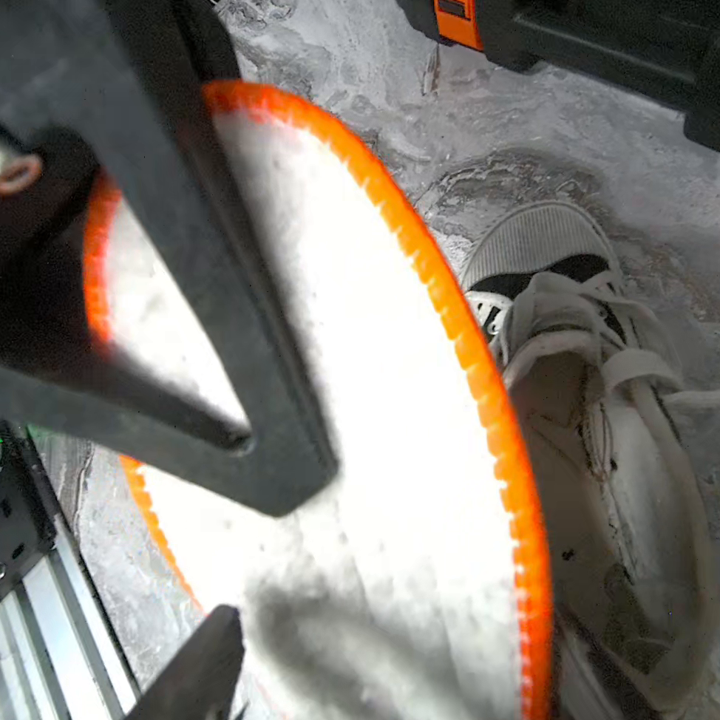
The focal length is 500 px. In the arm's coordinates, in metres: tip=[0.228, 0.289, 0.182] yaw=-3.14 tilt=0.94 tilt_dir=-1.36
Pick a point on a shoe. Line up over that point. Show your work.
Shoe: at (583, 352)
Going straight down, the gripper lands at: (394, 634)
Error right in the picture ≈ 0.051 m
Error up in the picture ≈ 0.085 m
Picture right, in the arm's axes = (cos(yaw), sin(yaw)) = (cos(-3.14), sin(-3.14)) = (-1.000, -0.002)
Picture up, in the arm's axes = (-sin(yaw), cos(yaw)) = (0.002, -1.000)
Move = error right · picture right + error up · picture up = 0.051 · (-1.000, -0.002) + 0.085 · (0.002, -1.000) = (-0.051, -0.085) m
Target = tip + move = (0.228, 0.289) + (-0.051, -0.085) = (0.177, 0.204) m
Length of the move = √((-0.051)² + (-0.085)²) = 0.099 m
Lined up already (within 0.02 m)? 0.099 ≥ 0.02, so no
